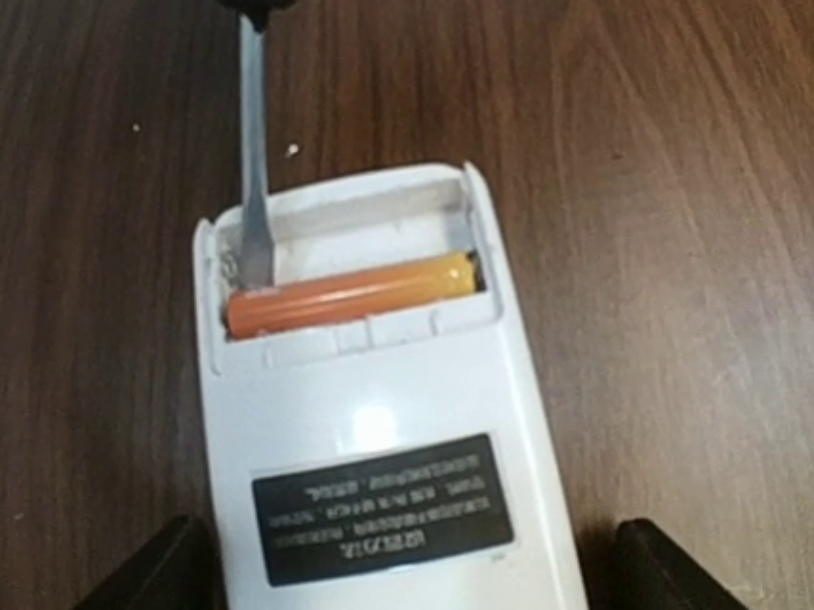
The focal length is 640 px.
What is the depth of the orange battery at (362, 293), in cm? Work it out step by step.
Real size ≈ 4.2 cm
Edges: (227, 318), (474, 274)
Apparent size = √((474 − 227)² + (318 − 274)²) = 251 px
Distance from the camera = focal length × real size ÷ apparent size = 640 × 4.2 ÷ 251 = 10.7 cm
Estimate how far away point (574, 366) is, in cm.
11.1
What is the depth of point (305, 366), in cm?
9.8
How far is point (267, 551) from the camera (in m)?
0.085
